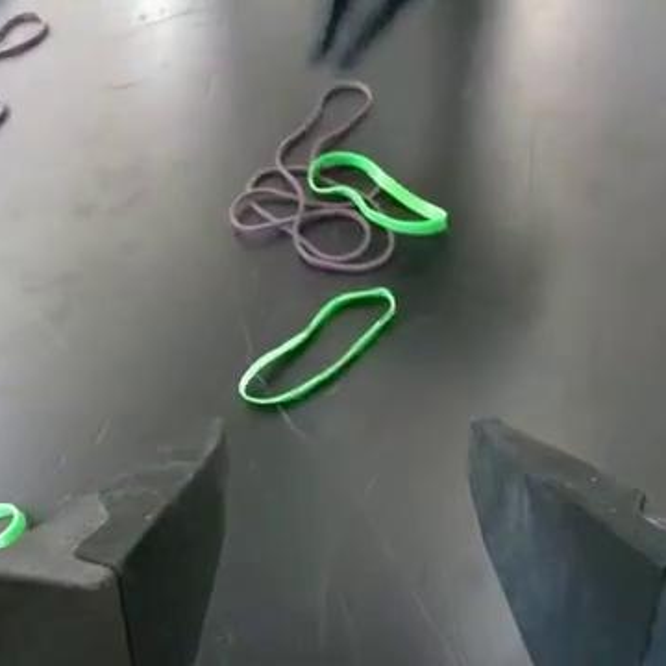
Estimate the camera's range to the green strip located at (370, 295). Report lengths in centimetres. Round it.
27

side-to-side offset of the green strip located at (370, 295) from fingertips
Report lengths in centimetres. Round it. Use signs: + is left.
-2

